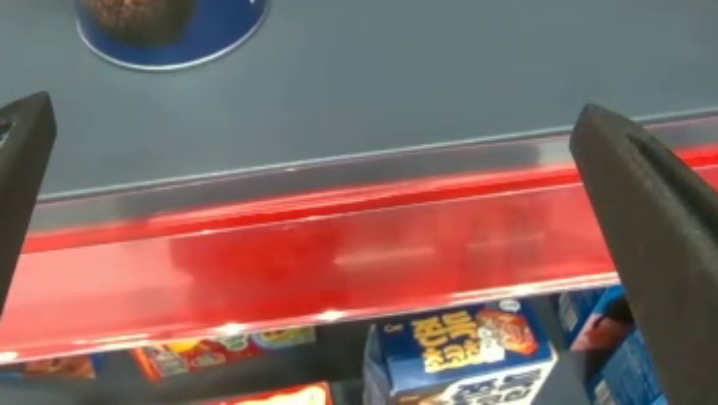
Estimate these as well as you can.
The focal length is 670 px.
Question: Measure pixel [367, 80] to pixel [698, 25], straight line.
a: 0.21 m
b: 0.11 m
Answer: b

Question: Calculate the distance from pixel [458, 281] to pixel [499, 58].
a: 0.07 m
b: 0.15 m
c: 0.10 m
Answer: a

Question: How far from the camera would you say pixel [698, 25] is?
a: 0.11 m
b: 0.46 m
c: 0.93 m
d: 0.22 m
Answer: d

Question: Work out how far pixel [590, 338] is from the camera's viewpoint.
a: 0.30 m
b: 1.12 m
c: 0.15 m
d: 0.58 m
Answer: d

